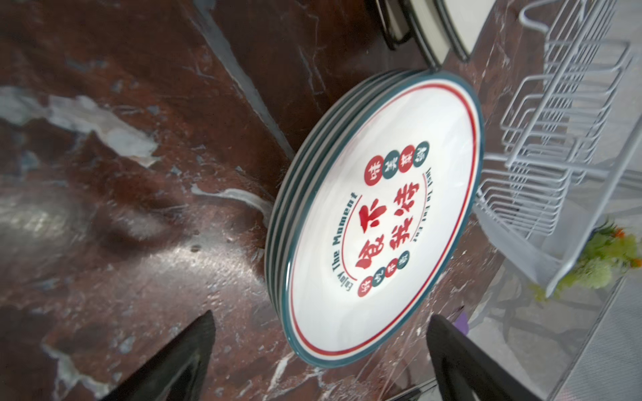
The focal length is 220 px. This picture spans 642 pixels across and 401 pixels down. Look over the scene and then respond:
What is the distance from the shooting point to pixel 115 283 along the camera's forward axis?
102mm

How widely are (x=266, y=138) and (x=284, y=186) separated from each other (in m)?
0.030

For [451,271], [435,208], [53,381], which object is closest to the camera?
[53,381]

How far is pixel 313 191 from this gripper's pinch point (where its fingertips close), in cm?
5.4

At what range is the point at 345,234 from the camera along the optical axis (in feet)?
0.460

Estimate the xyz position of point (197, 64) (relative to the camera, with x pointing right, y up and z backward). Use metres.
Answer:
(-0.051, 0.052, -0.093)

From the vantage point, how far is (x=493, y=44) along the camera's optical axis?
0.221 meters

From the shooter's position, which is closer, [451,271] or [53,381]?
[53,381]

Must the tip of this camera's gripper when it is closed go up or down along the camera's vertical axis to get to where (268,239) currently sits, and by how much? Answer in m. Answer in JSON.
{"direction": "up", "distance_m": 0.032}

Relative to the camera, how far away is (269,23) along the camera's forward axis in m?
0.102

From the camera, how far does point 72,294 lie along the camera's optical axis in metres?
0.095

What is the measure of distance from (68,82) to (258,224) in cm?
9.2

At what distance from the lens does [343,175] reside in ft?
0.360

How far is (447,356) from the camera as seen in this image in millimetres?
80

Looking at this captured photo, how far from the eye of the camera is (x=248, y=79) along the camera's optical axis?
0.106 meters

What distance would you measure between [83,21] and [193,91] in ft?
0.111

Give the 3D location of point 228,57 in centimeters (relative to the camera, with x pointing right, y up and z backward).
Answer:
(-4.0, 5.8, -9.8)

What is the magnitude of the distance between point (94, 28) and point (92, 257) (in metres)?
0.081

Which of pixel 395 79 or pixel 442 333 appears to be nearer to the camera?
pixel 442 333

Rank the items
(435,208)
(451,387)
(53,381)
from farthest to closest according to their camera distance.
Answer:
(435,208), (53,381), (451,387)

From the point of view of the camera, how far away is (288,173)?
109mm

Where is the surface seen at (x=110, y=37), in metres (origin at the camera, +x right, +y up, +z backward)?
(-0.071, 0.052, -0.077)

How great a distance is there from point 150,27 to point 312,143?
7.1 centimetres

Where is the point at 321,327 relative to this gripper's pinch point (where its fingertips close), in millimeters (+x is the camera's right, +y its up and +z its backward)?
(2, -28, -53)

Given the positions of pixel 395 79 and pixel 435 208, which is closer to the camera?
pixel 395 79

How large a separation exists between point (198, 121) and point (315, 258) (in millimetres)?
83

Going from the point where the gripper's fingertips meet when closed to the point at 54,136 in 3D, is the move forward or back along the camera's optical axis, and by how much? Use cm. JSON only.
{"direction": "back", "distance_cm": 1.7}
